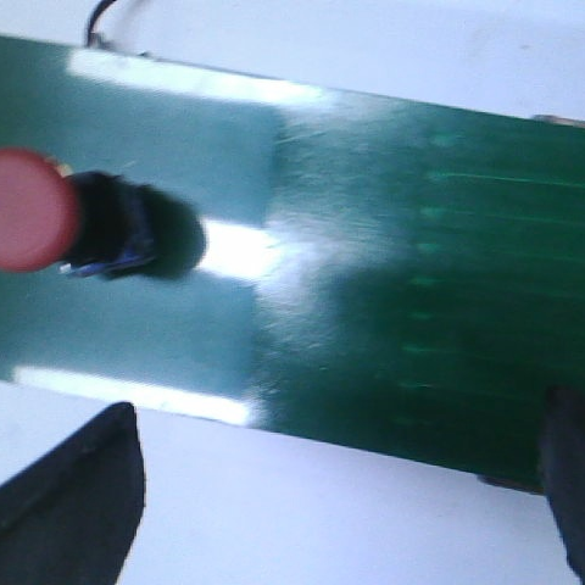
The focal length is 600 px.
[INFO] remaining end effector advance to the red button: 7.7 centimeters
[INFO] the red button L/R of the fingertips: Left
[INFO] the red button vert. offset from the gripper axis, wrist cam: Up 2.7 centimeters
